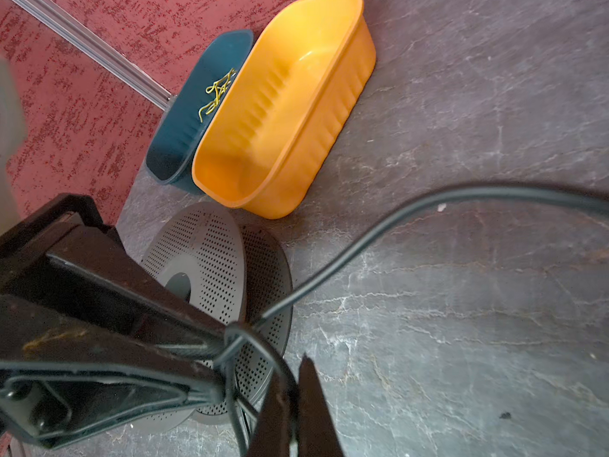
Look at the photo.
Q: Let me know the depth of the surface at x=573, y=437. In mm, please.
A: 159 mm
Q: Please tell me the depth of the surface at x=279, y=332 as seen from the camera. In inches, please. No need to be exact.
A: 11 in
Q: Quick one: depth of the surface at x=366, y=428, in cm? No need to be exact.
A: 21 cm
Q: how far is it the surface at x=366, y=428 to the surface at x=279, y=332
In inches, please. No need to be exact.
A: 4 in
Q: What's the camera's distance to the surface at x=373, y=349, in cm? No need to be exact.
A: 23 cm
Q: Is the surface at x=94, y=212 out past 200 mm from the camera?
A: no
